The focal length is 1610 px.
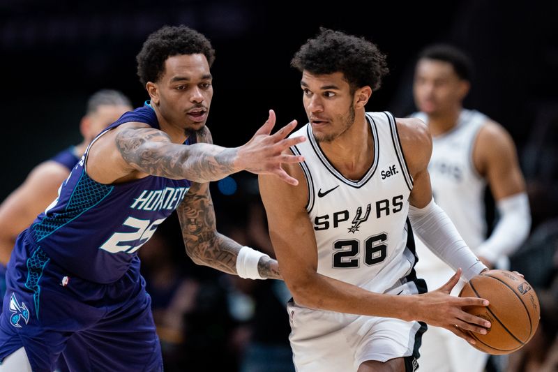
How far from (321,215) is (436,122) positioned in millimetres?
4806

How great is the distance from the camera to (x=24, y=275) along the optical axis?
7961mm

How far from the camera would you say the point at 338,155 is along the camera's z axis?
314 inches

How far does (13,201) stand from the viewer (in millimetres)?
11242

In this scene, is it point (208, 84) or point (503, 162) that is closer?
point (208, 84)

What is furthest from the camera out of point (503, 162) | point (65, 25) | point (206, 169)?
point (65, 25)

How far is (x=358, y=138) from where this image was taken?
316 inches

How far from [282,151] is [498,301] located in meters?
1.65

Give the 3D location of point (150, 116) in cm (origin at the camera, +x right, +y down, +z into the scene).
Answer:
(-63, -34, 789)

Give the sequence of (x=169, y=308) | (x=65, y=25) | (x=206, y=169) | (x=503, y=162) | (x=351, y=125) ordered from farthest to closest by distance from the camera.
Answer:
1. (x=65, y=25)
2. (x=169, y=308)
3. (x=503, y=162)
4. (x=351, y=125)
5. (x=206, y=169)

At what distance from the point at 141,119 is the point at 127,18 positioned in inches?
526

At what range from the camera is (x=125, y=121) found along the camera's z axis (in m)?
7.70

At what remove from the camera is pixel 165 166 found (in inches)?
275

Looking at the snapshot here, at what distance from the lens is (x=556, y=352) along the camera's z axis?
1249 centimetres

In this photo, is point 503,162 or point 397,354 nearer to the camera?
point 397,354

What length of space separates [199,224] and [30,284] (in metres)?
1.35

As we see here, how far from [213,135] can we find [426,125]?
13.9m

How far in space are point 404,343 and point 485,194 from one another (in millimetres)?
7615

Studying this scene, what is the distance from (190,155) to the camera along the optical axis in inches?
271

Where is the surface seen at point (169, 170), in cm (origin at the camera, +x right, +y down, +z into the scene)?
(-47, -7, 695)

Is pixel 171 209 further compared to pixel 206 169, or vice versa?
pixel 171 209

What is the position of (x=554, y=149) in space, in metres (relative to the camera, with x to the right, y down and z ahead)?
(3.09, -0.41, 18.14)

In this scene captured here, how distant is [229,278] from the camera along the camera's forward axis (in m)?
17.9
